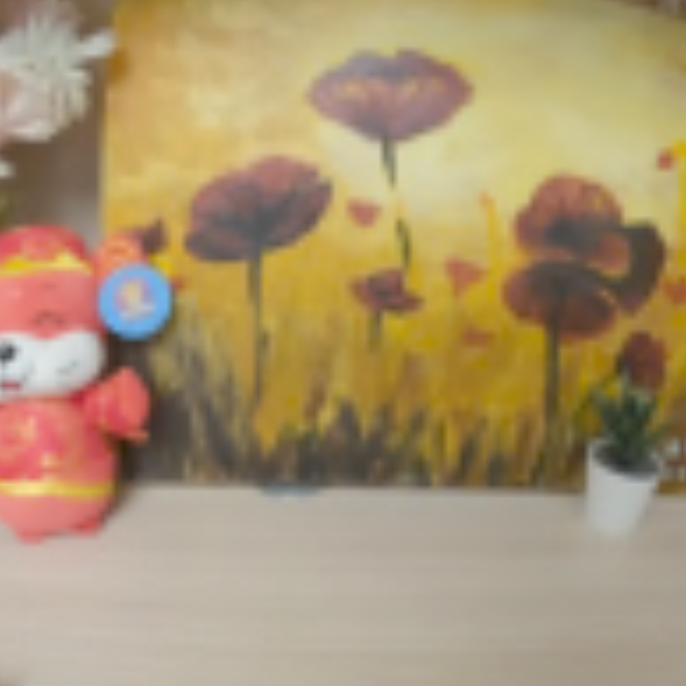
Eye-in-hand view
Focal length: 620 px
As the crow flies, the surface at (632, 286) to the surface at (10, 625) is 49 centimetres.
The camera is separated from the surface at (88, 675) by 30 centimetres.
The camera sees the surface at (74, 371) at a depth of 39 centimetres.
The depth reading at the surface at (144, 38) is 41 centimetres.
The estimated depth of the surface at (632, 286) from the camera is 42 centimetres.
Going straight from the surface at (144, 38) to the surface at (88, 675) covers 43 centimetres.
